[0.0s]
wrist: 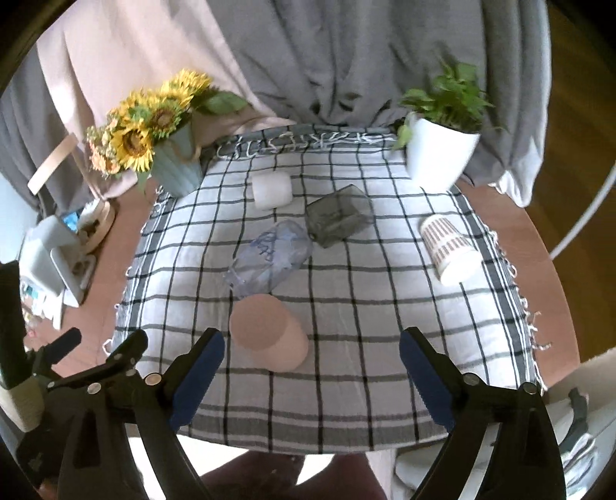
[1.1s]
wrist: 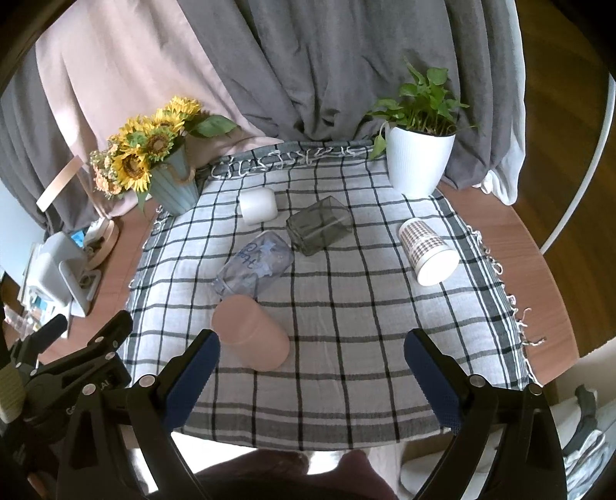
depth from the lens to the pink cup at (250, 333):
22.0 cm
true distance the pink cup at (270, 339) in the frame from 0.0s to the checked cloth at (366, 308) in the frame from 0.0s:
16.1 cm
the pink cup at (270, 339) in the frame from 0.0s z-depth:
19.7 cm
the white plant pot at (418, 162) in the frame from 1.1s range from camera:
37.6 cm
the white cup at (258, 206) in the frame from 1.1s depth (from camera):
41.6 cm
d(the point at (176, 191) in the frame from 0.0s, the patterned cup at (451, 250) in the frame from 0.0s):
54.7 cm
